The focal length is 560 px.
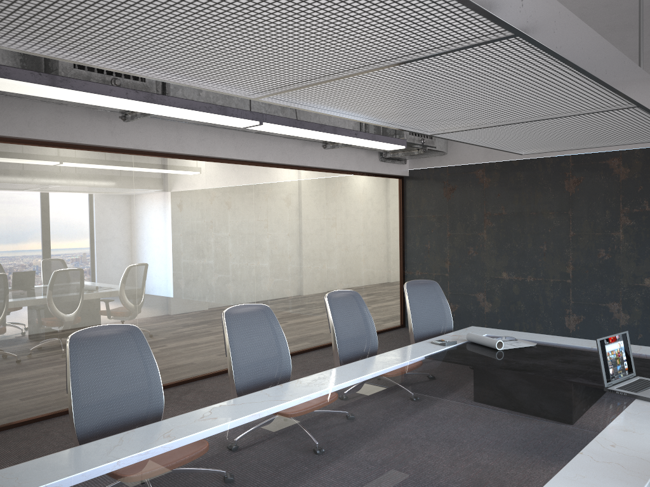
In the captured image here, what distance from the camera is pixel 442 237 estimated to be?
8.62 metres

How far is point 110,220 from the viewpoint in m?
5.38

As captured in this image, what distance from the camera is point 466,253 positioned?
8354 millimetres

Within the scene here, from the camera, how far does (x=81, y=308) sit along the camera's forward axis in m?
5.18

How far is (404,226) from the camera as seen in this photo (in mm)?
9070

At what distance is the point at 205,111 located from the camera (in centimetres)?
393

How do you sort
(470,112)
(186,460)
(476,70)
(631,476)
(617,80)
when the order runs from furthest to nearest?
1. (470,112)
2. (617,80)
3. (476,70)
4. (186,460)
5. (631,476)

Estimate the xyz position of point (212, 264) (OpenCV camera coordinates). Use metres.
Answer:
(-1.26, 0.23, 6.28)

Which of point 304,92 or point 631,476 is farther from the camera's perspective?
point 304,92

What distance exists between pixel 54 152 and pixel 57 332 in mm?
1604

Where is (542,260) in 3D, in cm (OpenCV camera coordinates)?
(294, 24, 761)

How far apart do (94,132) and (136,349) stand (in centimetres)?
291

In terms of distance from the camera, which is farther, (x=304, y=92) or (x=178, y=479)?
(x=304, y=92)

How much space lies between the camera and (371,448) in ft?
7.61

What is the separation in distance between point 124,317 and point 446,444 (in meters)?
4.01

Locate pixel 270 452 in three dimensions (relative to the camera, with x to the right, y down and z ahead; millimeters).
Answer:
(-223, 851, 2290)

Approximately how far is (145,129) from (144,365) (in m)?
3.22

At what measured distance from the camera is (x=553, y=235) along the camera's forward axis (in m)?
7.50

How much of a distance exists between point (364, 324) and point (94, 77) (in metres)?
2.59

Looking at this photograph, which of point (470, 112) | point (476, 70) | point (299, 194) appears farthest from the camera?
point (299, 194)

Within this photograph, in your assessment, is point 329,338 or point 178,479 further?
point 329,338

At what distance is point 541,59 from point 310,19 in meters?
1.02

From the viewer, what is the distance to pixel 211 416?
2730 mm
